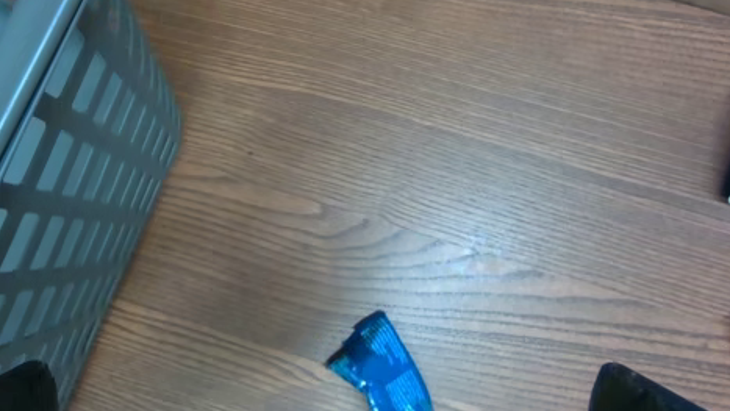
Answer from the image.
What's the range from the camera to the spot at pixel (x=225, y=366)?
(1) 10.6 cm
(2) 77.4 cm
(3) 20.5 cm
(4) 39.9 cm
4
Estimate the distance that separates the spot at pixel (x=425, y=183) and the spot at pixel (x=665, y=36).
(1) 41.8 cm
(2) 14.4 cm
(3) 71.2 cm
(4) 24.5 cm
4
Is it more than 67 cm from the camera to the spot at pixel (x=125, y=196)?
(1) No
(2) Yes
1
Is it more than 100 cm from the camera to the spot at pixel (x=402, y=119)?
(1) Yes
(2) No
2
how about the spot at pixel (x=310, y=297), is it farther than 20 cm from the camera
(1) Yes
(2) No
1
Range to the spot at pixel (x=233, y=64)?
(1) 42.9 cm
(2) 79.7 cm
1
